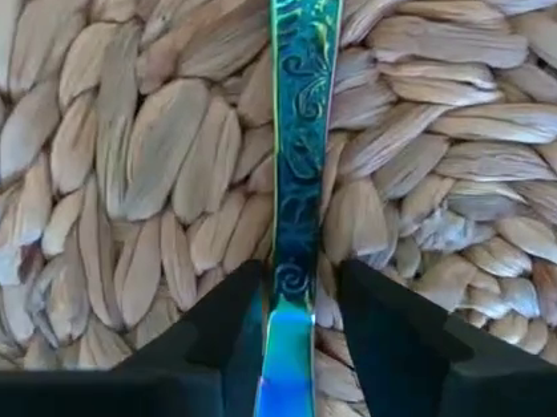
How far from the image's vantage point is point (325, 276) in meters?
0.107

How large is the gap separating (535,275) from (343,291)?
51 mm

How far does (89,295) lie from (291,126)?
0.066m

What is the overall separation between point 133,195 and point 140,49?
3.3 cm

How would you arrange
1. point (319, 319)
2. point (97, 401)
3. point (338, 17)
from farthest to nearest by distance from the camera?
point (319, 319), point (338, 17), point (97, 401)

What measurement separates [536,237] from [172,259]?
0.091 meters

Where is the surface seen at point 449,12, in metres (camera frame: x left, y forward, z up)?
(-0.039, 0.099, 0.045)

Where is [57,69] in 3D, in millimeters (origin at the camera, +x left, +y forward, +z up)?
(50, 94, 31)

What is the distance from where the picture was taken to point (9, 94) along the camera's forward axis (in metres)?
0.096

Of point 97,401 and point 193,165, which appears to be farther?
point 193,165

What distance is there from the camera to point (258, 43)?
0.311 feet

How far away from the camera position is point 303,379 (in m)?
0.109

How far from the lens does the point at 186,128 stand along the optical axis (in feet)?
0.317

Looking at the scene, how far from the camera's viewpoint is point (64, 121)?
9.7 cm

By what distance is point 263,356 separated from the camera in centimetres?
10.7

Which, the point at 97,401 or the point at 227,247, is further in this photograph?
the point at 227,247

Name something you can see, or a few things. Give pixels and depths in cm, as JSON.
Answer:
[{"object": "iridescent teal utensil handle", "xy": [299, 130], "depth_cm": 9.4}]

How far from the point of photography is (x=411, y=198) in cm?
10.5
